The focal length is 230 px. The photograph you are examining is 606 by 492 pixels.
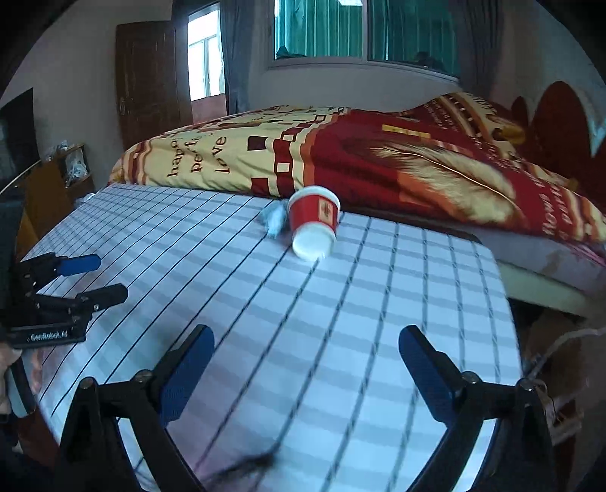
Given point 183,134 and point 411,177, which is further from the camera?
point 183,134

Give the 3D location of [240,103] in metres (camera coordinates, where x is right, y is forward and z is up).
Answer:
(-0.574, 1.635, 1.368)

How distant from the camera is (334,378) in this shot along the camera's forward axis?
0.176 metres

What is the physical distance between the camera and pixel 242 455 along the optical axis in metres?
0.123

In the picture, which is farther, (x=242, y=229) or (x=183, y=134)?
(x=183, y=134)

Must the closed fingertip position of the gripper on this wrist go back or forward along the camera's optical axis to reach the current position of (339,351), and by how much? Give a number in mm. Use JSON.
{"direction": "forward", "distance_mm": 67}

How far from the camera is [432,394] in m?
0.070

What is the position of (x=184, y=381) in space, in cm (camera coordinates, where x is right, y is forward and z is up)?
(-4.9, 7.5, -4.9)

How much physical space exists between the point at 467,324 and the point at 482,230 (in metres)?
0.266

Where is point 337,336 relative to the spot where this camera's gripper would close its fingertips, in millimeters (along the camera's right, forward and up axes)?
(28, 79, -35)

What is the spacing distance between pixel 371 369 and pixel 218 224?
0.320m

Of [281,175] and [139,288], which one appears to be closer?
[139,288]

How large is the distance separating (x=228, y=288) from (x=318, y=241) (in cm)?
12.0

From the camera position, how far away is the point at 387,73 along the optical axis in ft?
4.096

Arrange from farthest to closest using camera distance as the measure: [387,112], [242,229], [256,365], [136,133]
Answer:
[136,133]
[387,112]
[242,229]
[256,365]

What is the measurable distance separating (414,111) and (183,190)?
1.489m

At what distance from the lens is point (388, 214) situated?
38.3 centimetres

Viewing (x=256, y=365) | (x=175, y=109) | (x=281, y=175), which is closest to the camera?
(x=256, y=365)

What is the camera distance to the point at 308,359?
19.2 cm

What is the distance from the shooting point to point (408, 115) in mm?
1216

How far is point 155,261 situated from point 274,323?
22.1 cm

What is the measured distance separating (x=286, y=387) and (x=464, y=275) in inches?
10.23

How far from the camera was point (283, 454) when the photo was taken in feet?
0.414

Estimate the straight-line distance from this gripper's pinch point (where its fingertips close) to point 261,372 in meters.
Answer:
0.089

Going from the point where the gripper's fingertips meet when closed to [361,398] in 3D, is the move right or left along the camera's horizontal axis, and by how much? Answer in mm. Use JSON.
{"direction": "right", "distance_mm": 44}

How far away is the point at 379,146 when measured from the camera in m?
0.411

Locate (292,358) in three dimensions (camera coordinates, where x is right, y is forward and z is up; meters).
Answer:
(-0.012, 0.193, -0.086)
